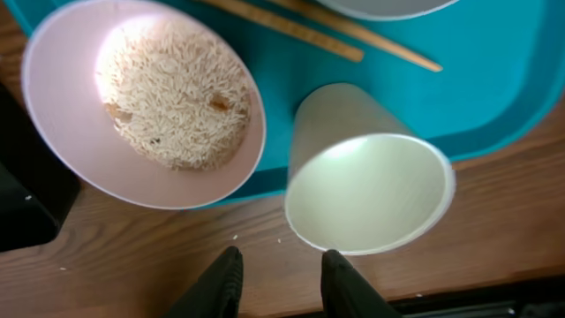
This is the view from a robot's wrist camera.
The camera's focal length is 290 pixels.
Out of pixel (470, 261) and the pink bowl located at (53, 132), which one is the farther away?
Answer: Pixel (470, 261), I'd say.
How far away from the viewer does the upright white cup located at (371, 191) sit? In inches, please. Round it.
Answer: About 6in from the camera.
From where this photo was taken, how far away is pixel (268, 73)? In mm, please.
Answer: It's roughly 185mm from the lens.
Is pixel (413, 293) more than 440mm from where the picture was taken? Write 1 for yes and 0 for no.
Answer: 0
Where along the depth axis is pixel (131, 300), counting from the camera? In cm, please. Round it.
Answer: The camera is 33cm from pixel (131, 300).
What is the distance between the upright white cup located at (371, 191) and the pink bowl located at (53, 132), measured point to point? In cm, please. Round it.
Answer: Close to 18cm.
